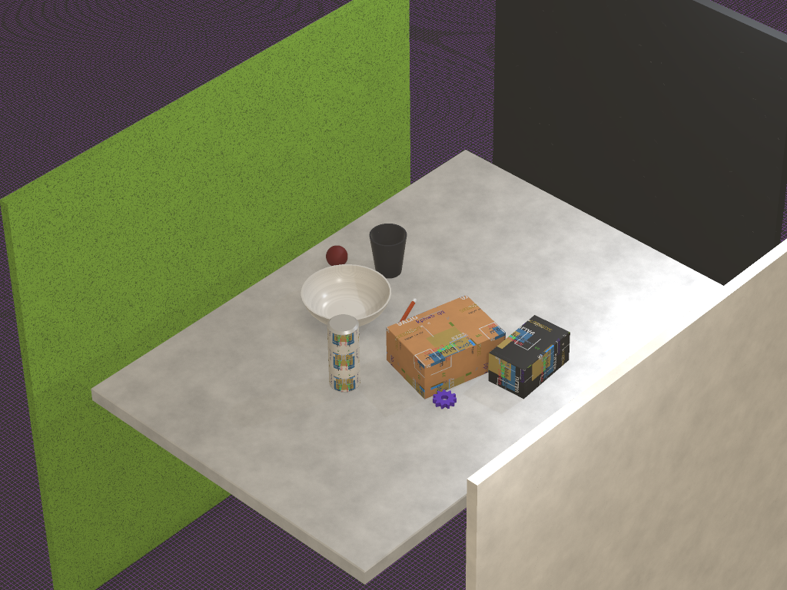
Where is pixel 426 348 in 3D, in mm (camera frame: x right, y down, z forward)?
(55, 90, 4117)

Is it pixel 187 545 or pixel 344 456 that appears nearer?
pixel 344 456

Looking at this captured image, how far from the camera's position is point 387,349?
4.188 metres

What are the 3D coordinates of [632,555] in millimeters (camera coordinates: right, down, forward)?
(385, 420, 3939)

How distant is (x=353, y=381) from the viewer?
162.62 inches

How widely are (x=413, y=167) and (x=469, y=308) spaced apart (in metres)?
1.594

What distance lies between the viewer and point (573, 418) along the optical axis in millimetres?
3588

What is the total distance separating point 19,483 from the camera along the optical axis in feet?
16.155

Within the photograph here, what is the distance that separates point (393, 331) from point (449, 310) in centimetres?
11.0

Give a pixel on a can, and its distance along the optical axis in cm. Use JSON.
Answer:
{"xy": [343, 353], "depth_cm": 408.5}

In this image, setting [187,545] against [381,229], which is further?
[187,545]

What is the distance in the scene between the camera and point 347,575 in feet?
15.465

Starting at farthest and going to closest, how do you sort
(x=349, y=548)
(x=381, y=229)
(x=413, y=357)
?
(x=381, y=229) > (x=413, y=357) > (x=349, y=548)

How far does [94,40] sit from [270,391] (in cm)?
227.1

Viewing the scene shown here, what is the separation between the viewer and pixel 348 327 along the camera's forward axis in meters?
4.069

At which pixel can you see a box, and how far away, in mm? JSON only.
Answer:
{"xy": [529, 356], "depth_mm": 4113}

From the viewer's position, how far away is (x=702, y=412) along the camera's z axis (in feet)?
12.795

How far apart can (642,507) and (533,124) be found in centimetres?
102.9

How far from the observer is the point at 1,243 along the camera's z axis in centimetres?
554.5
